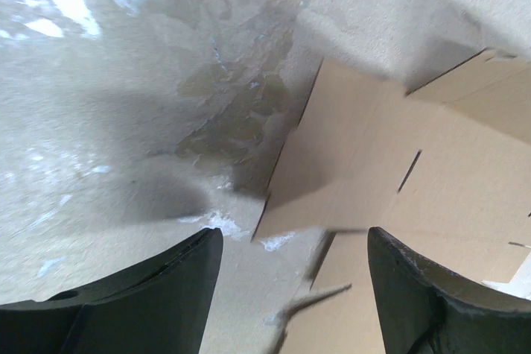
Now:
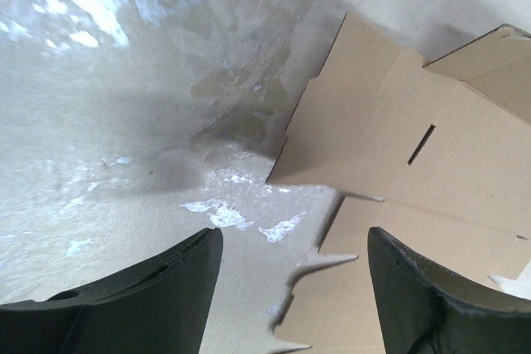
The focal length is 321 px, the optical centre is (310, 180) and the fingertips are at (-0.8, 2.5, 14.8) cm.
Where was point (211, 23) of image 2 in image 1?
[200, 10]
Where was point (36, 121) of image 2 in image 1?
out of view
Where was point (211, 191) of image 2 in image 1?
[202, 200]
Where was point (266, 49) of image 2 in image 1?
[264, 41]
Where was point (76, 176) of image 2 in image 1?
[45, 188]
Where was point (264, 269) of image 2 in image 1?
[261, 279]
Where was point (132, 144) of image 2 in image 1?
[111, 151]
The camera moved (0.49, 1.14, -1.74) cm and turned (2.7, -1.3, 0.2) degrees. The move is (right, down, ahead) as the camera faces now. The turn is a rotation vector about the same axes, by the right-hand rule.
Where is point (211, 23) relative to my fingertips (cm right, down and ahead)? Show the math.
Same point in image 1: (200, 10)
Lens distortion: small
Corrected for the turn = (200, 10) rotated by (-2.7, 1.3, -0.2) degrees = (210, 30)
Disparity in y = 30 - 23 = 7 px, too small to triangulate
Depth by eye: about 14.1 cm
Right of the camera = (x - centre x) * depth / focal length = (211 - 310) * 14.1 / 321 = -4.3 cm
Down from the camera = (y - centre y) * depth / focal length = (23 - 180) * 14.1 / 321 = -6.9 cm
From the fingertips = (right, down, depth) - fingertips = (-4.3, -6.9, 14.1) - (-0.8, 2.5, 14.8) = (-3.5, -9.4, -0.7) cm
Would the fingertips close on that exact spot? no
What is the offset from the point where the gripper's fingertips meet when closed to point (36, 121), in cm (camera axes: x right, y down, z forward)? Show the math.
Same point in image 1: out of view, so can't triangulate
Depth by eye: about 13.1 cm
Right of the camera = (x - centre x) * depth / focal length = (36 - 310) * 13.1 / 321 = -11.2 cm
Down from the camera = (y - centre y) * depth / focal length = (121 - 180) * 13.1 / 321 = -2.4 cm
From the fingertips = (right, down, depth) - fingertips = (-11.2, -2.4, 13.1) - (-0.8, 2.5, 14.8) = (-10.4, -4.9, -1.7) cm
Would the fingertips close on that exact spot? no
